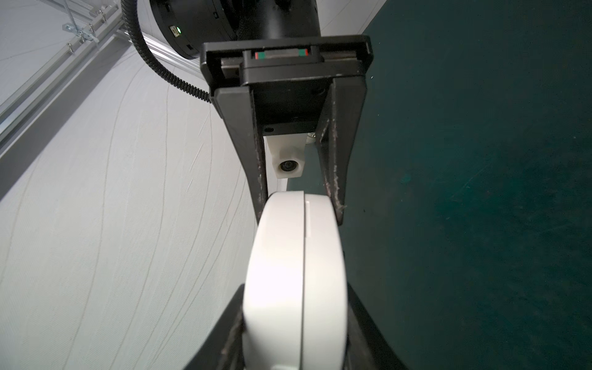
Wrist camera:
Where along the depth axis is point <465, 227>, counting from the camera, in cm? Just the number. 17.8
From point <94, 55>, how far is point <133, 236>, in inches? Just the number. 19.1
